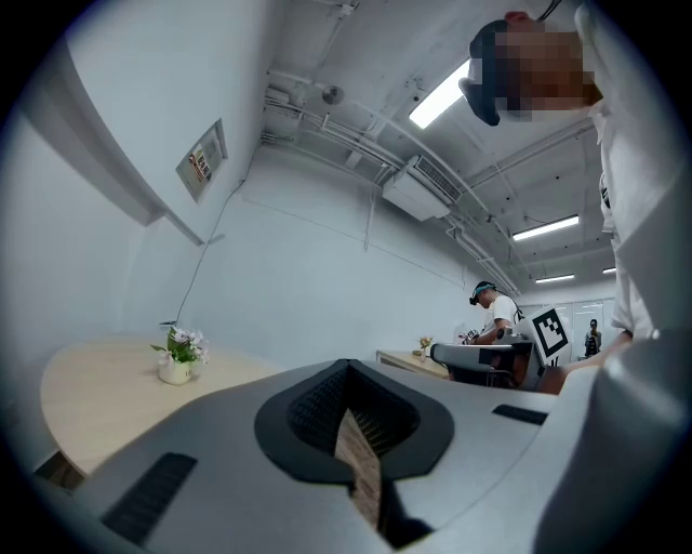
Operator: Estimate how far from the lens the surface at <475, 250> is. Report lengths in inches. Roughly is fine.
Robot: 110 in
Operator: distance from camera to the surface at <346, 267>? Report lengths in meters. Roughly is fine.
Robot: 2.04 m
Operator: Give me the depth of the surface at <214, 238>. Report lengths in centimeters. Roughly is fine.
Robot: 141 cm
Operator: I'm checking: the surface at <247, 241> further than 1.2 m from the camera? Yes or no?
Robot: Yes
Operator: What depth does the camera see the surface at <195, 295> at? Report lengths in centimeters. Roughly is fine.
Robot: 129 cm
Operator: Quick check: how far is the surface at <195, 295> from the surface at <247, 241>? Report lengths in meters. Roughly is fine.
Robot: 0.79 m
